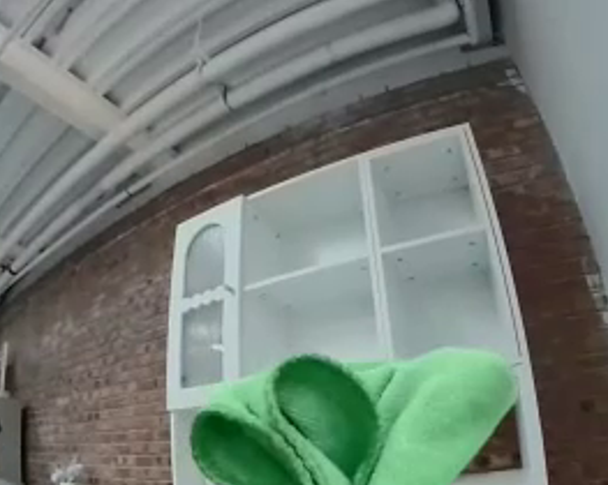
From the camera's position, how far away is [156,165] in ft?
6.771

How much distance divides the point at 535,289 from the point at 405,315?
41.7 centimetres

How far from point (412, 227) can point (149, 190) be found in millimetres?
1700

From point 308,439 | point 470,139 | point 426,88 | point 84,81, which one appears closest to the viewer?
point 308,439

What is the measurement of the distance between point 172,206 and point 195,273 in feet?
3.361

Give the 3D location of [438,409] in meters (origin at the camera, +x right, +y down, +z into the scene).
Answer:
(0.037, 0.046, 0.084)

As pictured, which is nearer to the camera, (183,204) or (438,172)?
(438,172)

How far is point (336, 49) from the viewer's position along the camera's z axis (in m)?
1.411

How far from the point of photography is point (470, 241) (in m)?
0.810

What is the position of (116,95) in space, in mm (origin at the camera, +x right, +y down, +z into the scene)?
(-1072, -882, 2002)

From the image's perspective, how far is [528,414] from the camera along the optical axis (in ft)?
1.749

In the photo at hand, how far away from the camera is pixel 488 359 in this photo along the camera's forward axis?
9.2cm

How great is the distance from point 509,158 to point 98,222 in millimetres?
2504

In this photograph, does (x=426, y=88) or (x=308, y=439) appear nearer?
(x=308, y=439)

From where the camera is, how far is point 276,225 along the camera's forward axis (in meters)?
1.295

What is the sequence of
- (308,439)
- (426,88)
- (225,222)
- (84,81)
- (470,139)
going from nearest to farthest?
(308,439) → (470,139) → (225,222) → (426,88) → (84,81)

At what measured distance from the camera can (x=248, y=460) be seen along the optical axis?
0.294ft

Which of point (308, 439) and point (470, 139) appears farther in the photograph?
point (470, 139)

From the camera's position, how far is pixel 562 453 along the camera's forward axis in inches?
25.75

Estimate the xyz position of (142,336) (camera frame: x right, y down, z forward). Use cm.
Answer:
(-84.8, 44.1, 172.5)

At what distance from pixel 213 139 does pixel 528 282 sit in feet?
5.241

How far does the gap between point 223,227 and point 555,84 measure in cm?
116.9

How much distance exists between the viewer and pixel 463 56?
148.4 centimetres
